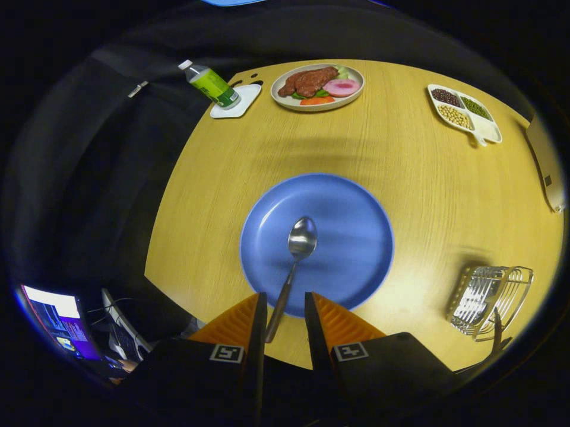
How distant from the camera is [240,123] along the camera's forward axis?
0.403 meters

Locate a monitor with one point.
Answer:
[58, 323]

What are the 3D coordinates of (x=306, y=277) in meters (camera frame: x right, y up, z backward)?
(0.030, -0.101, -0.253)

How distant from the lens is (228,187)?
1.177ft

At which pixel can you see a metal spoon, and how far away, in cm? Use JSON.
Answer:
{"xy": [300, 242], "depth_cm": 26.3}

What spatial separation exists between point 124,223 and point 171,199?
37.9cm

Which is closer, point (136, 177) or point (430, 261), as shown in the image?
point (430, 261)

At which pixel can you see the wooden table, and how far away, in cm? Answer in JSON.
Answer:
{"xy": [423, 178], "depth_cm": 22.5}

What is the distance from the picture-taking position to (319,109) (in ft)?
1.022

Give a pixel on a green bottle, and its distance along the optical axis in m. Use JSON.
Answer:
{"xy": [211, 85], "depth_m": 0.335}

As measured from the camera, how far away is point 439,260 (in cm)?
18.9

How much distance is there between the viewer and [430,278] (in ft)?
0.617

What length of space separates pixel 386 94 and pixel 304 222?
342 millimetres

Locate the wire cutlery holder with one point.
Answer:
(485, 297)

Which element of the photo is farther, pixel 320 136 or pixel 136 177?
pixel 136 177

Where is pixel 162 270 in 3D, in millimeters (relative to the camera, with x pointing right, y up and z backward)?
(-300, -155, -388)

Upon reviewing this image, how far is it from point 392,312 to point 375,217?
0.150 m

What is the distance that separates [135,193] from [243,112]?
57.2cm

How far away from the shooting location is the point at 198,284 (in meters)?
0.333

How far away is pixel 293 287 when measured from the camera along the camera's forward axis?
25.5 cm

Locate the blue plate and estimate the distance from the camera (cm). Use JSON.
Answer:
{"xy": [352, 208], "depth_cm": 25.1}

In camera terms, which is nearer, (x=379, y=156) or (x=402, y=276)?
(x=402, y=276)

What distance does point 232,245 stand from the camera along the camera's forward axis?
0.321m
